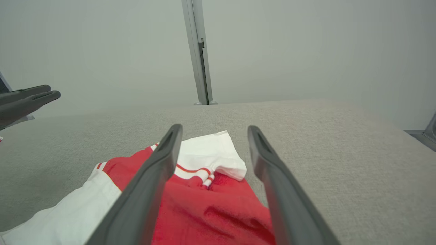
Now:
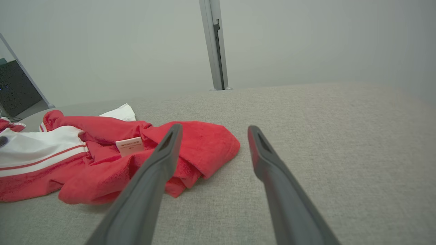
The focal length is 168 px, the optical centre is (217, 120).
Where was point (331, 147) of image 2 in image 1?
[298, 161]
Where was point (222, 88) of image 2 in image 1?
[207, 102]
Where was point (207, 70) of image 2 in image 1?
[192, 84]
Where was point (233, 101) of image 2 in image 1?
[214, 117]
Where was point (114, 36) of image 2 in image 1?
[100, 49]
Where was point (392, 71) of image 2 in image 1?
[362, 88]
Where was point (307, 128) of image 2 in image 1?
[278, 144]
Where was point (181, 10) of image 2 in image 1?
[167, 28]
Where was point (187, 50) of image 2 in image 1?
[173, 65]
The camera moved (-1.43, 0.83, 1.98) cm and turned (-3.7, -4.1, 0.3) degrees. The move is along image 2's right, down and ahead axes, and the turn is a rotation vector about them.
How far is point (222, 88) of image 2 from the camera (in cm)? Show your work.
Same point in image 1: (207, 102)
Lens distortion: small
With the camera's turn undone = (207, 102) rotated by (3.7, 4.1, -0.3) degrees = (219, 91)
Parallax in x = 219 − 222 = -3 px, too small to triangulate
Depth ≈ 73.5 cm
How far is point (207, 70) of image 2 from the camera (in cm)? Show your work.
Same point in image 1: (192, 84)
Lens distortion: small
With the camera's turn undone = (192, 84) rotated by (3.7, 4.1, -0.3) degrees = (204, 73)
Parallax in x = 204 − 207 = -3 px, too small to triangulate
Depth ≈ 68.1 cm
